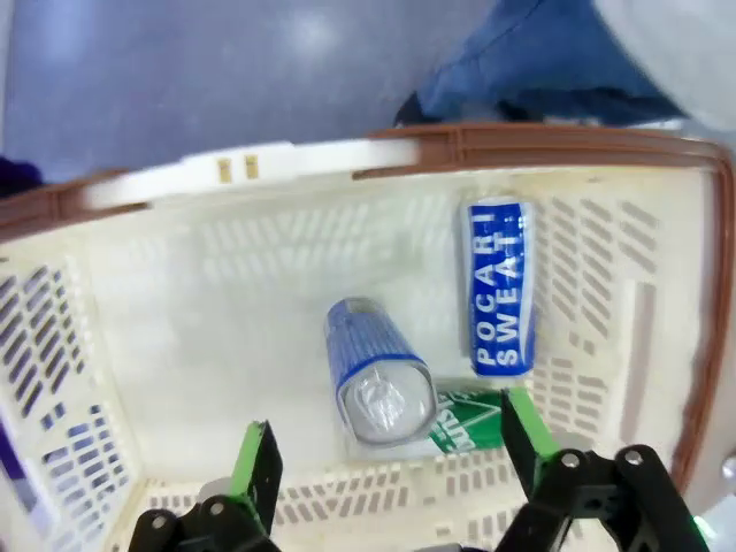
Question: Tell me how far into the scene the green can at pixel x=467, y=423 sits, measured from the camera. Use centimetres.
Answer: 30.1 centimetres

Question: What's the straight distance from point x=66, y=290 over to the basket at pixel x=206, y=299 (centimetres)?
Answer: 11.4 centimetres

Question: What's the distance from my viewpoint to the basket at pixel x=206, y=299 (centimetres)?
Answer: 30.2 centimetres

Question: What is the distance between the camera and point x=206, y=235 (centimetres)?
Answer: 29.3 centimetres

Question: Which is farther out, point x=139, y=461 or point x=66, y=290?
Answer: point x=139, y=461

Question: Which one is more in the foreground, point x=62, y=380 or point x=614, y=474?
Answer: point x=614, y=474

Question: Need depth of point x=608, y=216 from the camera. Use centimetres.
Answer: 21.0 centimetres

